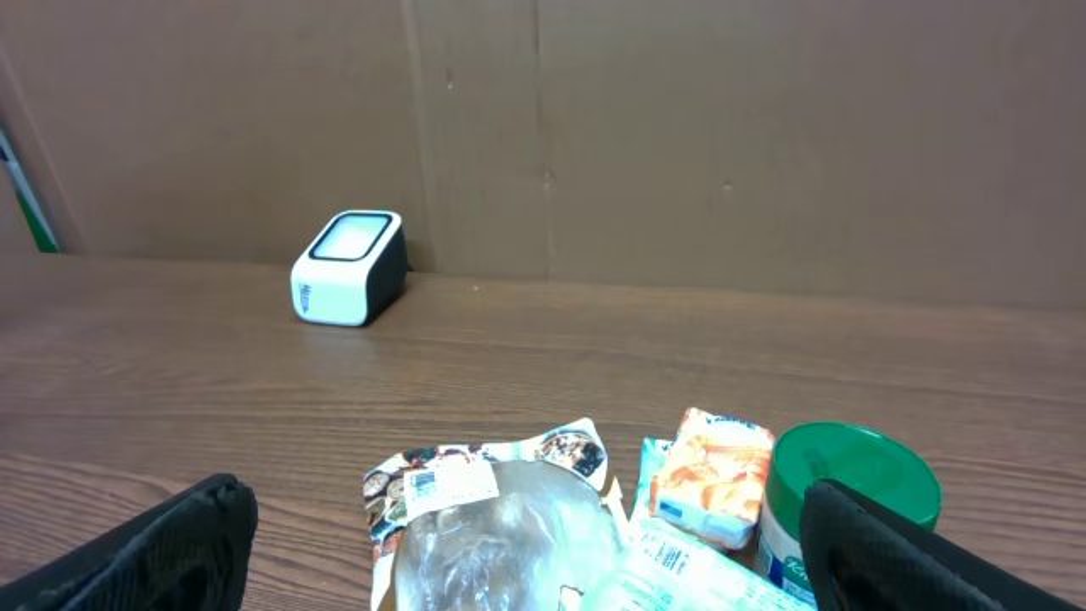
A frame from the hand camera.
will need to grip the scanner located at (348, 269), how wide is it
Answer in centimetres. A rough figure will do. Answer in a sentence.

The physical width of the scanner located at (348, 269) comes out to 13 centimetres.

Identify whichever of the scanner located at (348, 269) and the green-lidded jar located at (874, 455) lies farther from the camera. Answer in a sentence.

Of the scanner located at (348, 269) and the green-lidded jar located at (874, 455), the more distant from the viewpoint is the scanner.

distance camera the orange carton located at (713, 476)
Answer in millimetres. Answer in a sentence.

The depth of the orange carton located at (713, 476) is 286 millimetres.

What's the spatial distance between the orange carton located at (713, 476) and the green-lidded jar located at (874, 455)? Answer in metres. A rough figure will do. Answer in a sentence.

From the orange carton located at (713, 476) to the green-lidded jar located at (874, 455) it is 0.08 metres.

